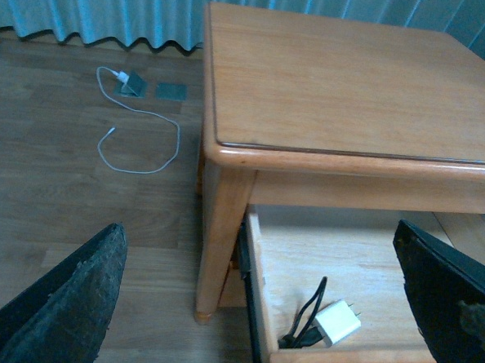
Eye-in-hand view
From the fingertips, the distance to the white cube charger at <339, 323> comes to 35.9 centimetres.
